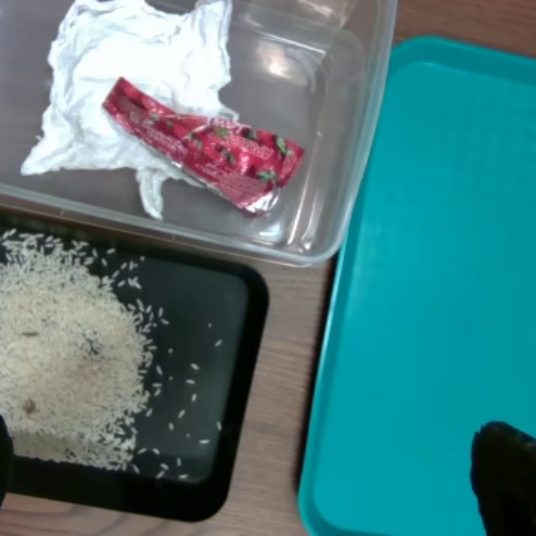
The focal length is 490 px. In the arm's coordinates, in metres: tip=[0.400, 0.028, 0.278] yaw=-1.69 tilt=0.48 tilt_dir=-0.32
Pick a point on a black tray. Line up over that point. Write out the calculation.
Black tray: pixel (210, 292)
Going straight down, the gripper lands at: (204, 317)
Gap right in the picture ≈ 0.004 m
Gap up in the picture ≈ 0.020 m
Picture right, in the arm's axes = (cos(yaw), sin(yaw)) = (cos(-1.69), sin(-1.69)) = (-0.119, -0.993)
Picture up, in the arm's axes = (-sin(yaw), cos(yaw)) = (0.993, -0.119)
Move = gap right * picture right + gap up * picture up = 0.004 * (-0.119, -0.993) + 0.020 * (0.993, -0.119) = (0.019, -0.006) m
Target = tip + move = (0.400, 0.028) + (0.019, -0.006) = (0.419, 0.022) m
Length of the move = sqrt(0.019^2 + (-0.006)^2) = 0.01992 m
Already lined up (within 0.02 m)? 0.01992 < 0.02, so yes
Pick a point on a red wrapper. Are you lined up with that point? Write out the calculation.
Red wrapper: pixel (244, 161)
Going straight down, the gripper lands at: (204, 317)
Gap right in the picture ≈ 0.025 m
Gap up in the picture ≈ 0.113 m
Picture right, in the arm's axes = (cos(yaw), sin(yaw)) = (cos(-1.69), sin(-1.69)) = (-0.119, -0.993)
Picture up, in the arm's axes = (-sin(yaw), cos(yaw)) = (0.993, -0.119)
Move = gap right * picture right + gap up * picture up = 0.025 * (-0.119, -0.993) + 0.113 * (0.993, -0.119) = (0.109, -0.038) m
Target = tip + move = (0.400, 0.028) + (0.109, -0.038) = (0.509, -0.010) m
Length of the move = sqrt(0.109^2 + (-0.038)^2) = 0.115 m
Lined up (within 0.02 m)? 0.115 >= 0.02, so no
